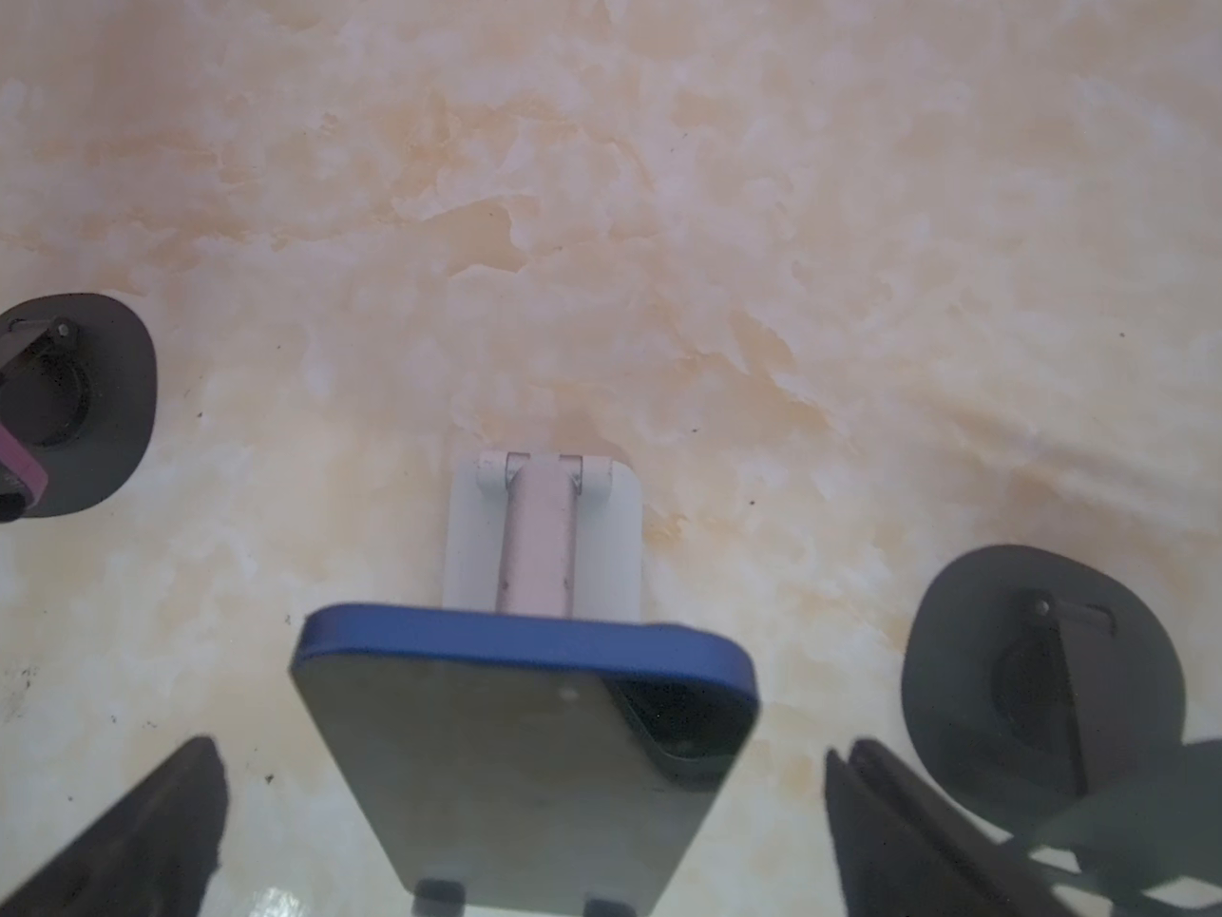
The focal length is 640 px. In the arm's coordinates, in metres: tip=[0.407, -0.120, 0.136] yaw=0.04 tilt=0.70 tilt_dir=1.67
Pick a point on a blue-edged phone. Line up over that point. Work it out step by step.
Blue-edged phone: pixel (533, 747)
Going straight down, the gripper lands at: (522, 761)
Error right in the image: about 0.002 m
Error up in the image: about 0.002 m
Image right, in the arm's axes = (cos(yaw), sin(yaw)) = (cos(0.04), sin(0.04)) = (0.999, 0.040)
Image up, in the arm's axes = (-sin(yaw), cos(yaw)) = (-0.040, 0.999)
Move = error right * image right + error up * image up = 0.002 * (0.999, 0.040) + 0.002 * (-0.040, 0.999) = (0.002, 0.002) m
Target = tip + move = (0.407, -0.120) + (0.002, 0.002) = (0.409, -0.118) m
Distance to move = sqrt(0.002^2 + 0.002^2) = 0.003 m
Lined up to begin with (within 0.02 m)? 0.003 < 0.02, so yes
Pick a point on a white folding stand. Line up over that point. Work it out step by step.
White folding stand: pixel (545, 517)
Going straight down, the gripper lands at: (522, 761)
Error right in the image: about 0.004 m
Error up in the image: about 0.044 m
Image right, in the arm's axes = (cos(yaw), sin(yaw)) = (cos(0.04), sin(0.04)) = (0.999, 0.040)
Image up, in the arm's axes = (-sin(yaw), cos(yaw)) = (-0.040, 0.999)
Move = error right * image right + error up * image up = 0.004 * (0.999, 0.040) + 0.044 * (-0.040, 0.999) = (0.002, 0.044) m
Target = tip + move = (0.407, -0.120) + (0.002, 0.044) = (0.409, -0.076) m
Distance to move = sqrt(0.002^2 + 0.044^2) = 0.044 m
Lined up to begin with (within 0.02 m)? 0.044 >= 0.02, so no
